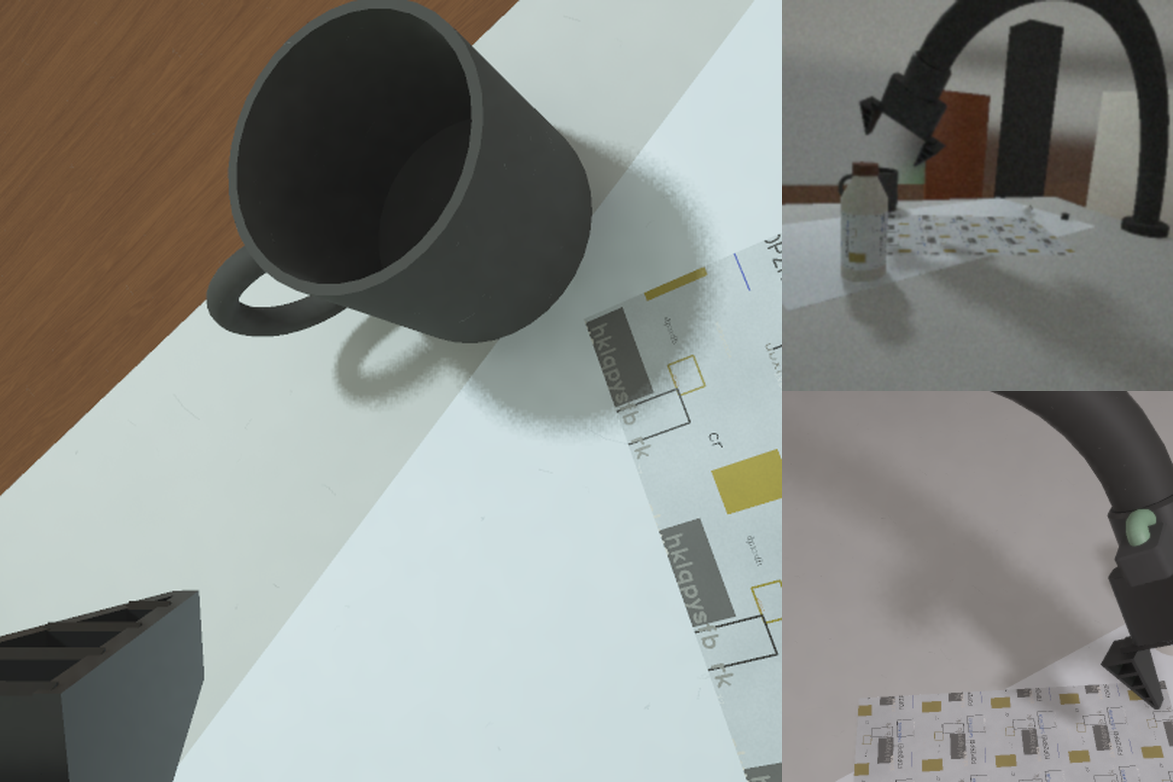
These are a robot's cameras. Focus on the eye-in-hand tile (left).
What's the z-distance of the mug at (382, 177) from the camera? Roughly 0.311 metres.
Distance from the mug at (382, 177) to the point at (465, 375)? Roughly 0.075 metres.
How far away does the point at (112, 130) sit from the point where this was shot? Roughly 1.617 metres.
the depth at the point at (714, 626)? Roughly 0.250 metres.
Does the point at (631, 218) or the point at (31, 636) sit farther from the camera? The point at (631, 218).
